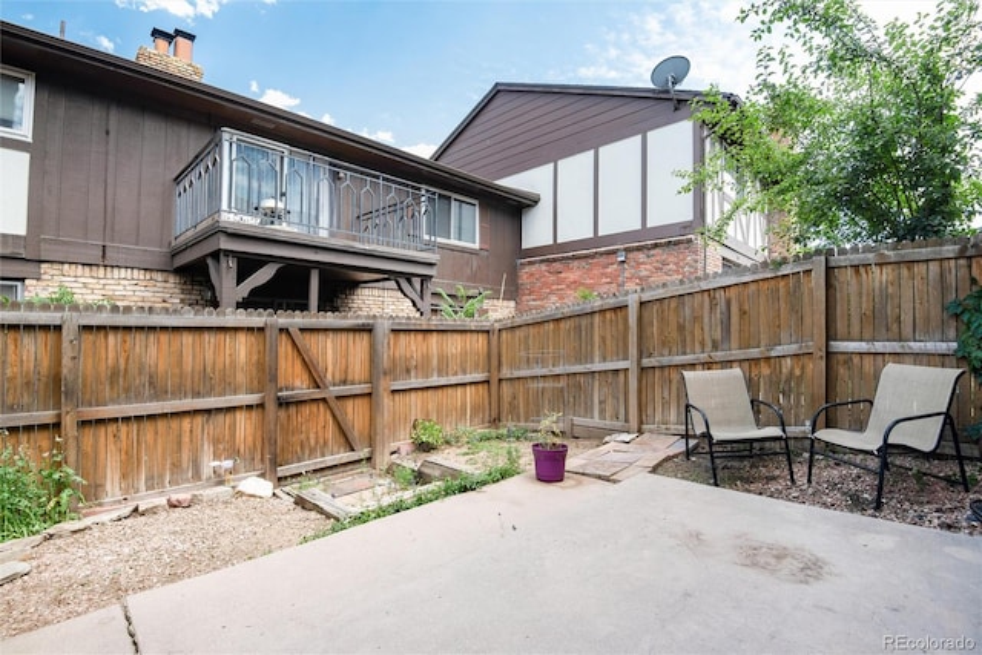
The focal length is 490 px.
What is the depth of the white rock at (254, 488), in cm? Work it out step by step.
Edges: (235, 486), (274, 492)
True size: about 37.2 cm
Apparent size = sqrt((274 - 235)^2 + (492 - 486)^2) = 39 px
Depth = focal length * true size / apparent size = 490 * 37.2 / 39 = 467.4 cm
